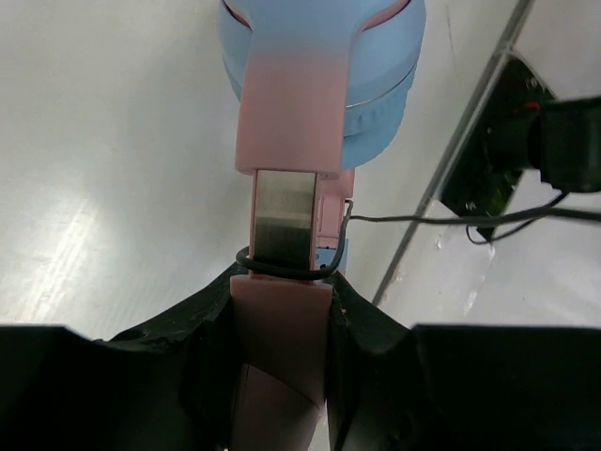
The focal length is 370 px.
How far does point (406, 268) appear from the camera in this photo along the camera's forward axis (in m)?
0.42

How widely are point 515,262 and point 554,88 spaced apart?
237 mm

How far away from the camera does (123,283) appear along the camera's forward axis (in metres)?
0.30

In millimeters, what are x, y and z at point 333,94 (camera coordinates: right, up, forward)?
(9, 36, 98)

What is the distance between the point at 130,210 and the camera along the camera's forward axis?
295 millimetres

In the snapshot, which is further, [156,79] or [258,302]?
[156,79]

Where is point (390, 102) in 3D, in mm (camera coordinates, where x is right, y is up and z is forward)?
(33, 47, 136)

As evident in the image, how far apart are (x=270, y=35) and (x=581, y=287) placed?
0.70 m

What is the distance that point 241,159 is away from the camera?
0.326 feet

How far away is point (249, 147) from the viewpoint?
0.10 m

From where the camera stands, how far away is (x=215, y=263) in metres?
0.33

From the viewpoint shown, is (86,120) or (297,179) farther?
(86,120)

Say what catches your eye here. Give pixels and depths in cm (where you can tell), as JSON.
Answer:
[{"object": "metal slider", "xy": [282, 211], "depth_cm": 9.9}, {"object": "thin dark cable", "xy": [413, 219]}, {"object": "ear cup", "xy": [377, 89], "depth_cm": 12.5}]

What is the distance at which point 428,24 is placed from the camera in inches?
15.26

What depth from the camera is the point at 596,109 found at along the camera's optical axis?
31.5 cm

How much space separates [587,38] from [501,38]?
0.520 feet

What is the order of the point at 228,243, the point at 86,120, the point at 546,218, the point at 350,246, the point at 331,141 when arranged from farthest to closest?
1. the point at 546,218
2. the point at 350,246
3. the point at 228,243
4. the point at 86,120
5. the point at 331,141
